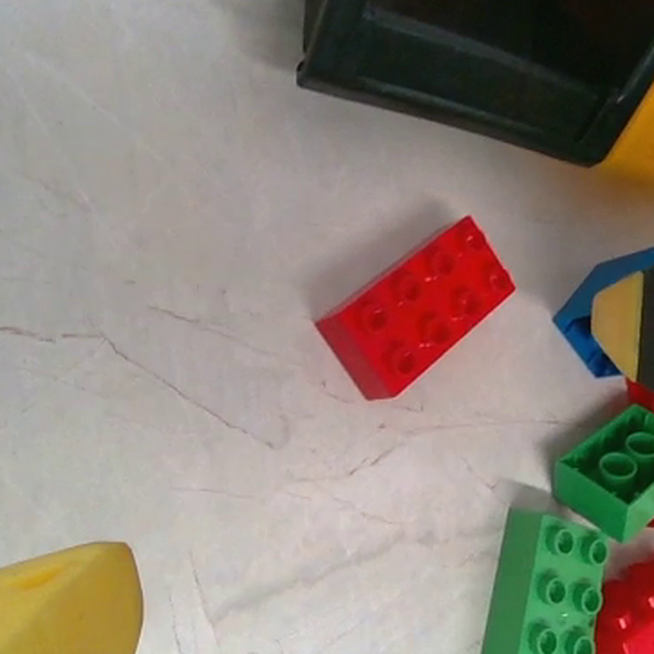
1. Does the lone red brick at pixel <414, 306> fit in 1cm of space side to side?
nope
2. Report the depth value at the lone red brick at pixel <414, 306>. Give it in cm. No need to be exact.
It's 22cm away.
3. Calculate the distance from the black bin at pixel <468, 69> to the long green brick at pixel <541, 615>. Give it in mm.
About 179mm, straight-line.
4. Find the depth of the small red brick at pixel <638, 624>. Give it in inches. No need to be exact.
It's about 9in away.
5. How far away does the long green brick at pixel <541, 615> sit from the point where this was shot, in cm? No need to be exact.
I'd estimate 23cm.
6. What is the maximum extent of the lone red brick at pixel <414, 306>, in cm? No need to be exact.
6cm end to end.
